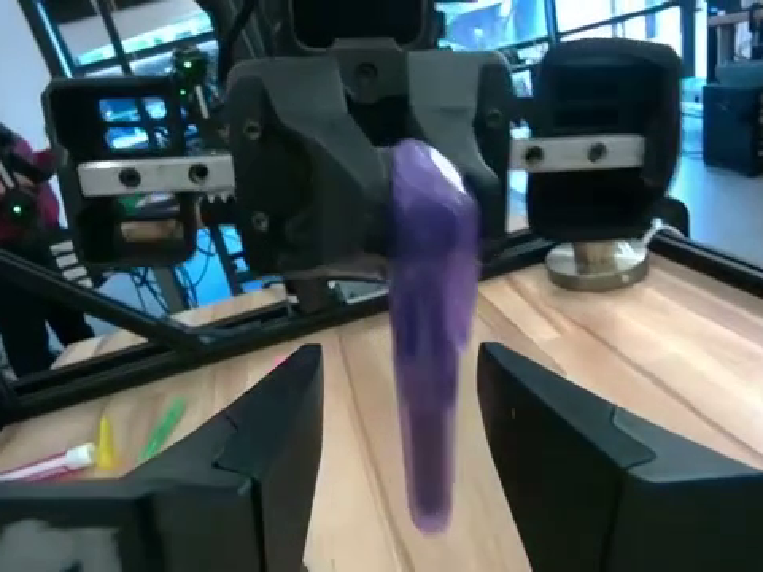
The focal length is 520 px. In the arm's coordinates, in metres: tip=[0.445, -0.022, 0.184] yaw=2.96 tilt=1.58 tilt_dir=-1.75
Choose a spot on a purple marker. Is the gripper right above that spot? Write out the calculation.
Purple marker: at (436, 223)
Where the gripper would land: (411, 369)
Error right in the picture ≈ 0.010 m
Error up in the picture ≈ -0.023 m, ignoring height (the point only appears above the landing spot because of the viewpoint)
Picture right, in the arm's axes = (cos(yaw), sin(yaw)) = (cos(2.96), sin(2.96)) = (-0.984, 0.181)
Picture up, in the arm's axes = (-sin(yaw), cos(yaw)) = (-0.181, -0.984)
Move = error right × picture right + error up × picture up = 0.010 × (-0.984, 0.181) + (-0.023) × (-0.181, -0.984) = (-0.006, 0.024) m
Goal = tip + move = (0.445, -0.022) + (-0.006, 0.024) = (0.439, 0.002) m
Distance to move = √((-0.006)² + 0.024²) = 0.025 m
Lined up (within 0.02 m)? 0.025 ≥ 0.02, so no
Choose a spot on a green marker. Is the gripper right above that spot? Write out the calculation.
Green marker: at (167, 423)
Where the gripper would land: (411, 369)
Error right in the picture ≈ -0.246 m
Error up in the picture ≈ 0.307 m, ignoring height (the point only appears below the landing spot because of the viewpoint)
Picture right, in the arm's axes = (cos(yaw), sin(yaw)) = (cos(2.96), sin(2.96)) = (-0.984, 0.181)
Picture up, in the arm's axes = (-sin(yaw), cos(yaw)) = (-0.181, -0.984)
Move = error right × picture right + error up × picture up = -0.246 × (-0.984, 0.181) + 0.307 × (-0.181, -0.984) = (0.186, -0.347) m
Goal = tip + move = (0.445, -0.022) + (0.186, -0.347) = (0.631, -0.369) m
Distance to move = √(0.186² + (-0.347)²) = 0.394 m
Lined up (within 0.02 m)? 0.394 ≥ 0.02, so no
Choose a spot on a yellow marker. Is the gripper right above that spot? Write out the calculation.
Yellow marker: at (104, 445)
Where the gripper would land: (411, 369)
Error right in the picture ≈ -0.300 m
Error up in the picture ≈ 0.287 m, ignoring height (the point only appears below the landing spot because of the viewpoint)
Picture right, in the arm's axes = (cos(yaw), sin(yaw)) = (cos(2.96), sin(2.96)) = (-0.984, 0.181)
Picture up, in the arm's axes = (-sin(yaw), cos(yaw)) = (-0.181, -0.984)
Move = error right × picture right + error up × picture up = -0.300 × (-0.984, 0.181) + 0.287 × (-0.181, -0.984) = (0.243, -0.337) m
Goal = tip + move = (0.445, -0.022) + (0.243, -0.337) = (0.688, -0.359) m
Distance to move = √(0.243² + (-0.337)²) = 0.415 m
Lined up (within 0.02 m)? 0.415 ≥ 0.02, so no
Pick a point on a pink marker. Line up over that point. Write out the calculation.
Pink marker: at (65, 463)
Where the gripper would land: (411, 369)
Error right in the picture ≈ -0.321 m
Error up in the picture ≈ 0.262 m, ignoring height (the point only appears below the landing spot because of the viewpoint)
Picture right, in the arm's axes = (cos(yaw), sin(yaw)) = (cos(2.96), sin(2.96)) = (-0.984, 0.181)
Picture up, in the arm's axes = (-sin(yaw), cos(yaw)) = (-0.181, -0.984)
Move = error right × picture right + error up × picture up = -0.321 × (-0.984, 0.181) + 0.262 × (-0.181, -0.984) = (0.268, -0.316) m
Goal = tip + move = (0.445, -0.022) + (0.268, -0.316) = (0.713, -0.338) m
Distance to move = √(0.268² + (-0.316)²) = 0.414 m
Lined up to begin with (within 0.02 m)? 0.414 ≥ 0.02, so no
